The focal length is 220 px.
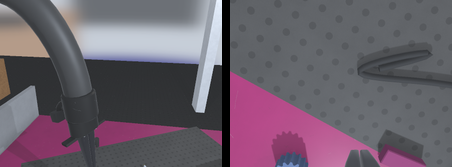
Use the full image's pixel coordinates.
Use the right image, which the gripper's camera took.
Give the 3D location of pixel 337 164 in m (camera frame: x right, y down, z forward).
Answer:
(-0.004, 0.097, 0.262)

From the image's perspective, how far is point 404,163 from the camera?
9.75 inches

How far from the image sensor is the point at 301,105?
0.24 meters

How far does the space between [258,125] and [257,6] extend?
12.5cm

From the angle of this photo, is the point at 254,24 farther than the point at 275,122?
No

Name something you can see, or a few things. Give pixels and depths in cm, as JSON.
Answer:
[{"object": "block", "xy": [401, 161], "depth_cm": 24.7}]

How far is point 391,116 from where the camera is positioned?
0.814ft

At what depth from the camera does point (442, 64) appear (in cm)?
23.5

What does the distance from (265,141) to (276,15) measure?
0.14m

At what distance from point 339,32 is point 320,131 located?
111 millimetres

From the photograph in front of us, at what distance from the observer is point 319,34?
0.728 ft

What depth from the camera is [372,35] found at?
0.736 feet

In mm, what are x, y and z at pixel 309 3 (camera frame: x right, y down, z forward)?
(-30, -77, 214)

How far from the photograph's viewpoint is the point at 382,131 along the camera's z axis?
0.25 m

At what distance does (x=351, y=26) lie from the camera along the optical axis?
8.71 inches

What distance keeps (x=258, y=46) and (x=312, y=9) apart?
2.59 inches
